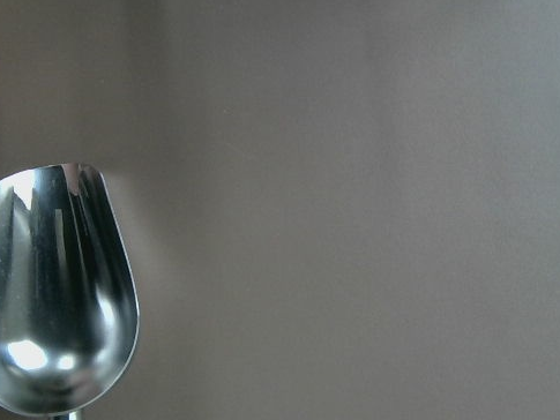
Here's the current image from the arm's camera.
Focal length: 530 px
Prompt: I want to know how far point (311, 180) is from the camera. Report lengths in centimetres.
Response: 33.9

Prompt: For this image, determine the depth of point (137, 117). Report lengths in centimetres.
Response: 33.9

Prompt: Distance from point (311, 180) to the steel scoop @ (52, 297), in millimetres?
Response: 171

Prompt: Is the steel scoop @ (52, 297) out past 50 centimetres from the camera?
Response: no

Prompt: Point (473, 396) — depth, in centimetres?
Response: 33.6

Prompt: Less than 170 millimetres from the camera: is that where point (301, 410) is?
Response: no

